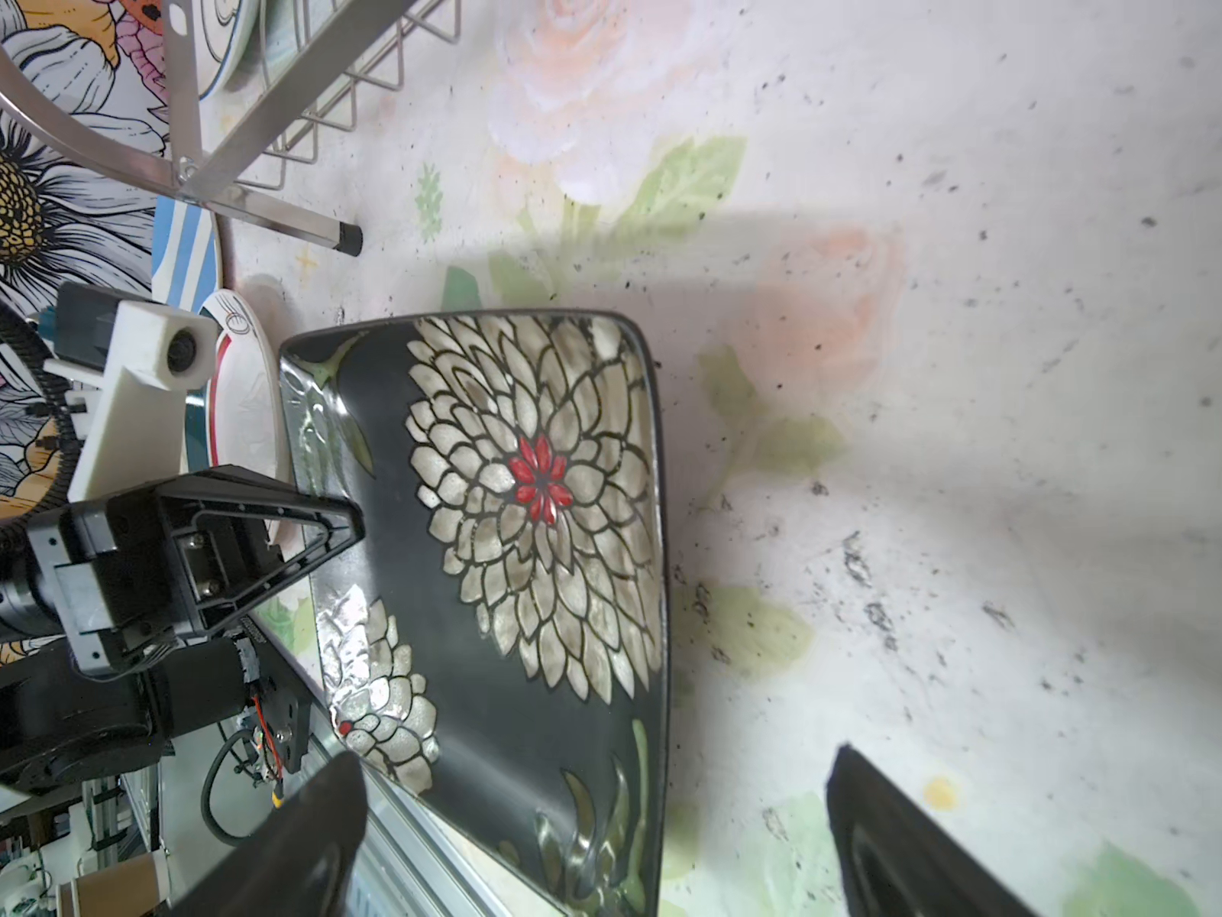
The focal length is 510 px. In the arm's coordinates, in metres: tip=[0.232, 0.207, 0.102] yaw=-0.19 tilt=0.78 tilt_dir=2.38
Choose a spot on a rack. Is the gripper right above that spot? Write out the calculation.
Rack: at (347, 33)
Where the gripper would land: (770, 636)
Offset right in the image ≈ -0.092 m
Offset up in the image ≈ 0.166 m
Image right, in the arm's axes = (cos(yaw), sin(yaw)) = (cos(-0.19), sin(-0.19)) = (0.982, -0.189)
Image up, in the arm's axes = (-sin(yaw), cos(yaw)) = (0.189, 0.982)
Move = offset right · image right + offset up · image up = -0.092 · (0.982, -0.189) + 0.166 · (0.189, 0.982) = (-0.059, 0.180) m
Target = tip + move = (0.232, 0.207) + (-0.059, 0.180) = (0.173, 0.387) m
Length of the move = √((-0.059)² + 0.180²) = 0.189 m
Lined up (within 0.02 m)? 0.189 ≥ 0.02, so no
